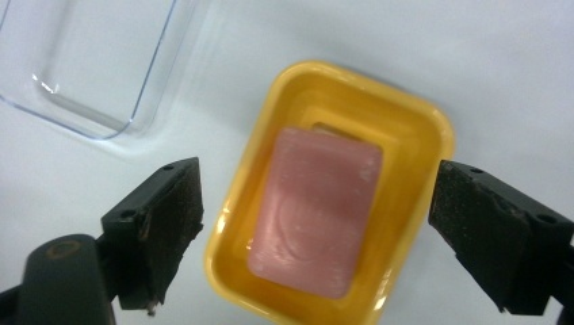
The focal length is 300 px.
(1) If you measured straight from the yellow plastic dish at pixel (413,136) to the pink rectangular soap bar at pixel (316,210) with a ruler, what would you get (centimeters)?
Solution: Best guess: 6.6 centimeters.
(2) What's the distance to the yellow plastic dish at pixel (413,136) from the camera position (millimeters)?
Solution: Depth: 153 millimeters.
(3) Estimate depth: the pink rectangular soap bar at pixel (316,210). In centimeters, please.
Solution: The depth is 13.8 centimeters.
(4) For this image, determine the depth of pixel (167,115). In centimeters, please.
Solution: The depth is 18.9 centimeters.
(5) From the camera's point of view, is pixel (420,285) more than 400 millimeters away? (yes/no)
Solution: No.
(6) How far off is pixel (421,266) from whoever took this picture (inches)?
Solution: Roughly 6.8 inches from the viewpoint.
